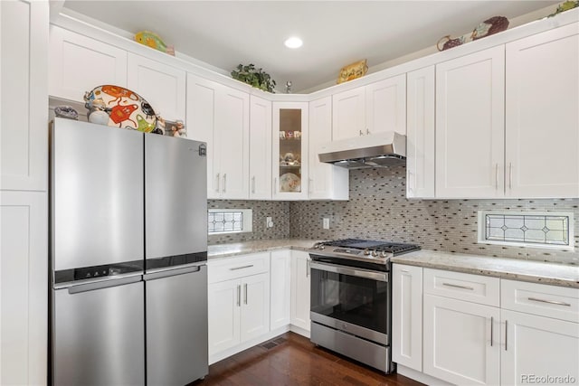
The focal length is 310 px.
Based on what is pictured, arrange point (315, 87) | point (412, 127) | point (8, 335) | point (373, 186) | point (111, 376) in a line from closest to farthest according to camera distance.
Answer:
point (8, 335) < point (111, 376) < point (412, 127) < point (373, 186) < point (315, 87)

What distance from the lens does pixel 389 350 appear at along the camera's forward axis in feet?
7.51

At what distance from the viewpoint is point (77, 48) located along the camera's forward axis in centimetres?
196

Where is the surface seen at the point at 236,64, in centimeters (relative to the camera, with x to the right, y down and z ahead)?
(-54, -130, 312)

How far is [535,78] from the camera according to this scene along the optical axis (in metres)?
1.94

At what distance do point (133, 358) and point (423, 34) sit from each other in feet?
10.4

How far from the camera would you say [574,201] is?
6.64 feet

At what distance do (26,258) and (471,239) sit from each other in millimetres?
2858

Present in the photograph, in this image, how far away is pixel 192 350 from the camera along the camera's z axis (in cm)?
209

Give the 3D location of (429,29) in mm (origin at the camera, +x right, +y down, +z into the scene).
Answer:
(1133, -1327, 2488)

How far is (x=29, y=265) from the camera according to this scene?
147 centimetres

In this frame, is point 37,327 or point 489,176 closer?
point 37,327

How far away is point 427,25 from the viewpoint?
8.00 ft

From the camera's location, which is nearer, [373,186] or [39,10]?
[39,10]

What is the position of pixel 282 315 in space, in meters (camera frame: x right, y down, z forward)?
(-0.06, 1.17, 2.93)

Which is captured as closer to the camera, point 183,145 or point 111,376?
point 111,376

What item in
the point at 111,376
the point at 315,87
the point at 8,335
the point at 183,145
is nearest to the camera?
the point at 8,335

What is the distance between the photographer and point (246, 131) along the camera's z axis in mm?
2975

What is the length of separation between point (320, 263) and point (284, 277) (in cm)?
46

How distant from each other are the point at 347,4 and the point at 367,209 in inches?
70.8

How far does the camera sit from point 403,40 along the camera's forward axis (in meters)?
2.66

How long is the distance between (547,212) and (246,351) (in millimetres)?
2550

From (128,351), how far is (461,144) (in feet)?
8.39
